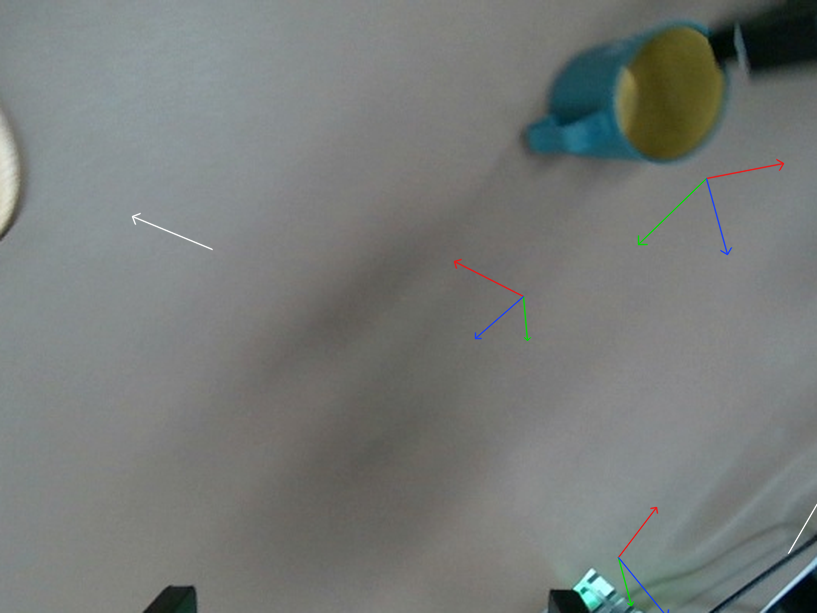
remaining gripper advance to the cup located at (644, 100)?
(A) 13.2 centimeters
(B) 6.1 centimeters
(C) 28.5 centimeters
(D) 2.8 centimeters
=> C
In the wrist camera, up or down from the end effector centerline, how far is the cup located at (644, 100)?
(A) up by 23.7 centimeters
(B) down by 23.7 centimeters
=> A
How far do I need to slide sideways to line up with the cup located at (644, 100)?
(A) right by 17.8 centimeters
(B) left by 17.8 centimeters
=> A
